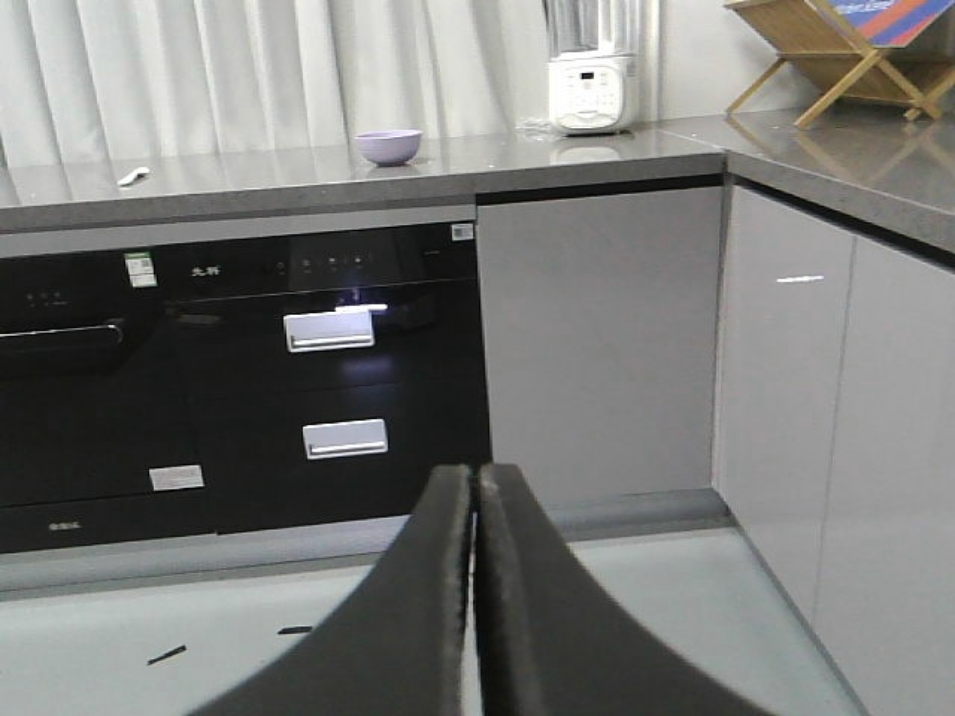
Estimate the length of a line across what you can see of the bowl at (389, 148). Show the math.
Real size ≈ 11.8 cm
Opposite edges: (357, 148), (418, 148)
Size in the image = 418 - 357 = 61 px
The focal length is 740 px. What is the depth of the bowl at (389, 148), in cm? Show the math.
Distance from the camera = focal length × real size / size in the image = 740 × 11.8 / 61 = 143.1 cm
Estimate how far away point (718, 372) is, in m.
1.49
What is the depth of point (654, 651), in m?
0.07
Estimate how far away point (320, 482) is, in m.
1.55
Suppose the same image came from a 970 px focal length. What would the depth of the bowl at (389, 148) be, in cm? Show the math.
Distance from the camera = focal length × real size / size in the image = 970 × 11.8 / 61 = 187.6 cm
